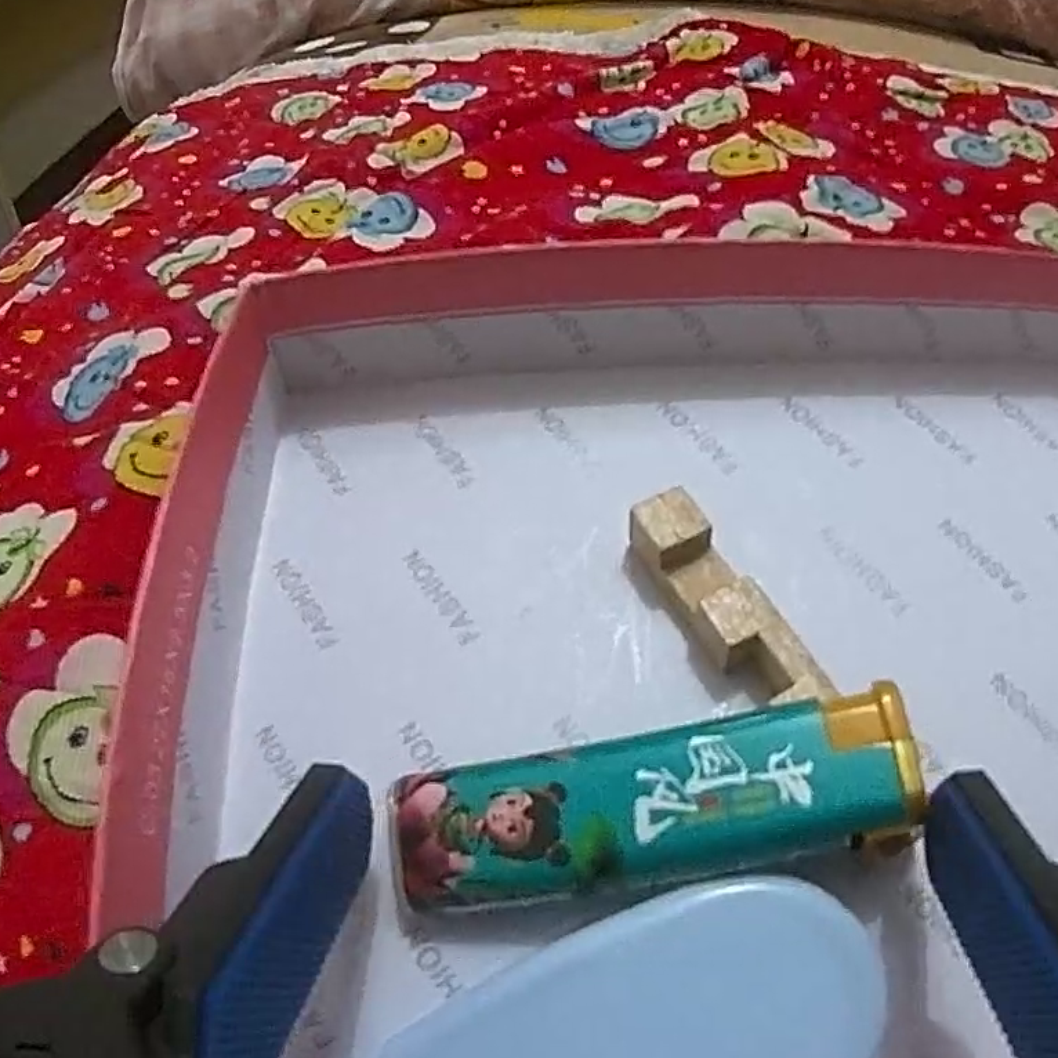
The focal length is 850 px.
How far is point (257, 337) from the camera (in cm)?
16.2
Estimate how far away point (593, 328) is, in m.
0.177
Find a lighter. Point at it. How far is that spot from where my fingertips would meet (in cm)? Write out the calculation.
Where the fingertips would meet: pixel (641, 774), depth ~ 13.1 cm
Lighter: pixel (652, 819), depth ~ 11.6 cm
Forward = object depth - fingertip depth = 11.6 - 13.1 = -1.5 cm
Right of the fingertips ~ 0.2 cm
Down from the fingertips ~ 0.3 cm
Straight-line distance = sqrt(forward**2 + right**2 + down**2) = sqrt((-1.5)**2 + 0.2**2 + 0.3**2) = 1.5 cm
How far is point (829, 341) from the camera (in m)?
0.186
